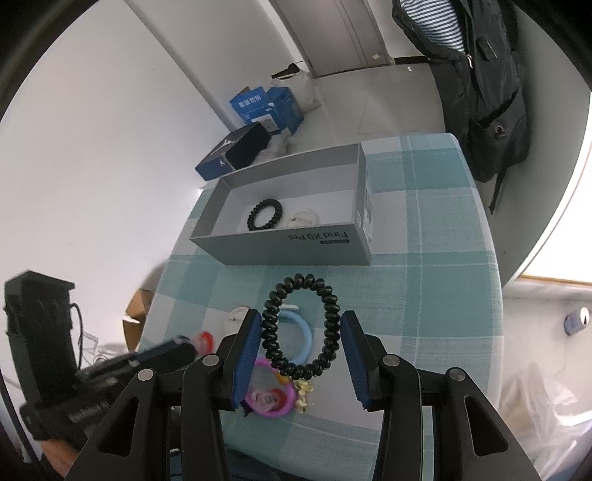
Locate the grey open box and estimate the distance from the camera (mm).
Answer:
(289, 241), 188 mm

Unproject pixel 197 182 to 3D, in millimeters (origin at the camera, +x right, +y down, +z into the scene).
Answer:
(-557, -393, 1069)

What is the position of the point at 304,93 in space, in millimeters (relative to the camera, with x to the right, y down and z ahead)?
(13, -1097, 1250)

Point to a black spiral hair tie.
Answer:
(300, 326)

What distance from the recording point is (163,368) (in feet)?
0.403

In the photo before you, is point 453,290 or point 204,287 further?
point 204,287

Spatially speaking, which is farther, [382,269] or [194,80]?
[194,80]

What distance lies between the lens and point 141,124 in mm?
728

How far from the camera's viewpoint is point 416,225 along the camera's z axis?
0.633 feet

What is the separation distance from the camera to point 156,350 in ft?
0.459

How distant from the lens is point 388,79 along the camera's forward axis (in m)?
1.307

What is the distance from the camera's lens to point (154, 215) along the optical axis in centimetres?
89.1

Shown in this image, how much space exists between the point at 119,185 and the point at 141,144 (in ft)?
0.709

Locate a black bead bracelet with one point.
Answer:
(265, 215)

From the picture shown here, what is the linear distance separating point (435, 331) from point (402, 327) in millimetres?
27

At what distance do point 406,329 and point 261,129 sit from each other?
3.862ft

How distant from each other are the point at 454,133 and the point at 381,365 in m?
0.427

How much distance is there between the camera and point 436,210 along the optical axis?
0.620ft

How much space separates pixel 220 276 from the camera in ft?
0.889

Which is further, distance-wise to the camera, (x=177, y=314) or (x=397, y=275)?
(x=177, y=314)
